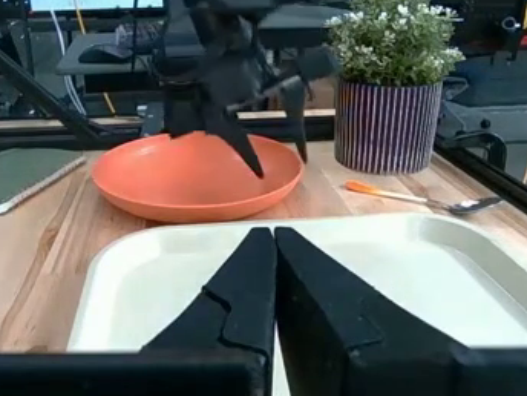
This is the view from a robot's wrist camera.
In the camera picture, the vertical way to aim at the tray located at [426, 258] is down.
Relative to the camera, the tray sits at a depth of 0.474 m.
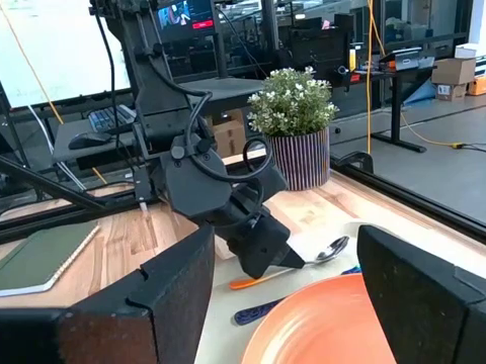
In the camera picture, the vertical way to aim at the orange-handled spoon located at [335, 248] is down.
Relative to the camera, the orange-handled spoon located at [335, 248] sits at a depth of 0.490 m.
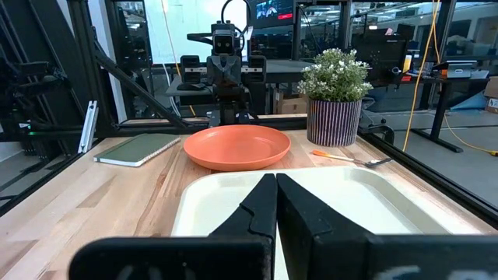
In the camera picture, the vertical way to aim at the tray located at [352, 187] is down.
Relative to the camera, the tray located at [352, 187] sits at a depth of 0.477 m.
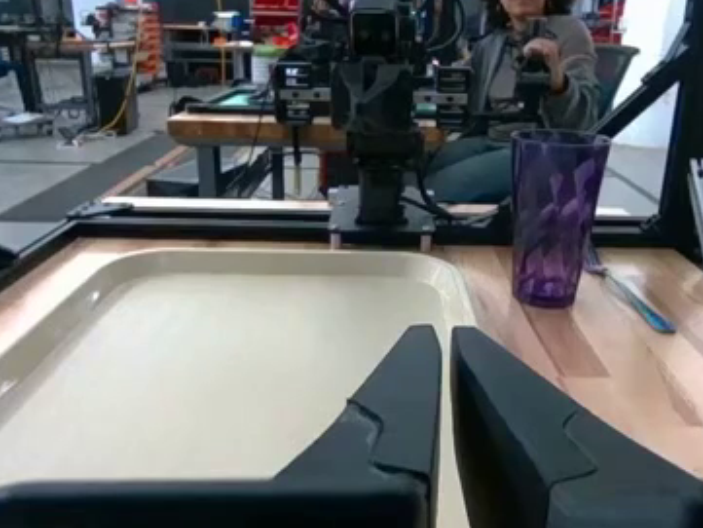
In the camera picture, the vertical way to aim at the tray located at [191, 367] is down.
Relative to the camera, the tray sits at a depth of 0.475 m.
